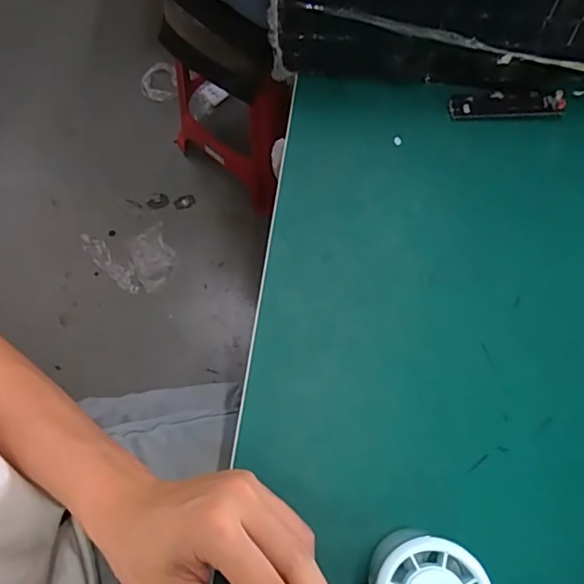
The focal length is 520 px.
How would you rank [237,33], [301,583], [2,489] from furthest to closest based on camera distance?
[237,33] → [2,489] → [301,583]

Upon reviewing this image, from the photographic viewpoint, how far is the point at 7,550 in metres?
0.331

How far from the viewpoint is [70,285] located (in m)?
1.165

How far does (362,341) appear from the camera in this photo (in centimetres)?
37.2

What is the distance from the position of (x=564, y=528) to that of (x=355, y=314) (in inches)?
7.41

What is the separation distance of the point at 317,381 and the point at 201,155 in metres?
0.941

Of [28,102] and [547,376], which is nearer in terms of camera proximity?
[547,376]

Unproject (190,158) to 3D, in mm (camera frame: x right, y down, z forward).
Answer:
(-239, -314, 1218)

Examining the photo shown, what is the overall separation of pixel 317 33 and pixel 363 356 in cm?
25.4

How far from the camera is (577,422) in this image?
1.182ft

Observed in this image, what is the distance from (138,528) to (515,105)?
16.73 inches

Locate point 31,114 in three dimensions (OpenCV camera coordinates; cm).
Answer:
(-76.2, -51.6, 149.2)

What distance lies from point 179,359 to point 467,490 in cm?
84.4

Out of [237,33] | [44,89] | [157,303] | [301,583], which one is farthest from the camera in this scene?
[44,89]

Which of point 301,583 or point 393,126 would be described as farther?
point 393,126

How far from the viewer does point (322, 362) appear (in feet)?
1.196

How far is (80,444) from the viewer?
1.074ft

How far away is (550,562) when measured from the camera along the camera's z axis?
328mm

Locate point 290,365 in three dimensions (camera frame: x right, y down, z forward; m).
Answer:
(-0.001, 0.051, 0.361)

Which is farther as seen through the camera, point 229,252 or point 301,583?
point 229,252

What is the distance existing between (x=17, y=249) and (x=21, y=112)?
0.533m

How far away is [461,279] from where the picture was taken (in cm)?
39.2

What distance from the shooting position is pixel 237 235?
1.186 m
